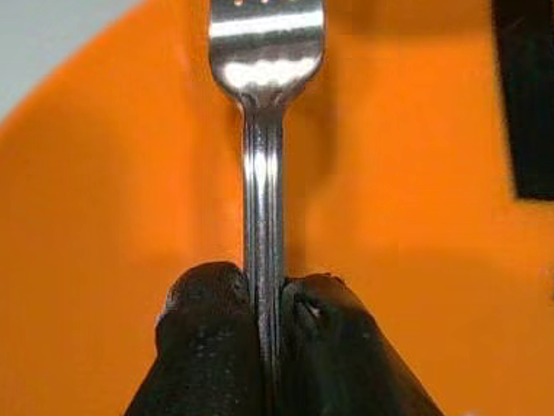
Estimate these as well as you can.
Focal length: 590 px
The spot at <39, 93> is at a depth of 5 inches.
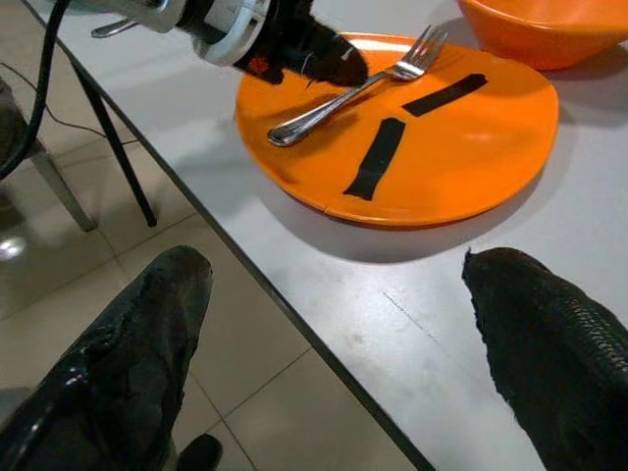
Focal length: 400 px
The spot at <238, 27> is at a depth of 8 inches.
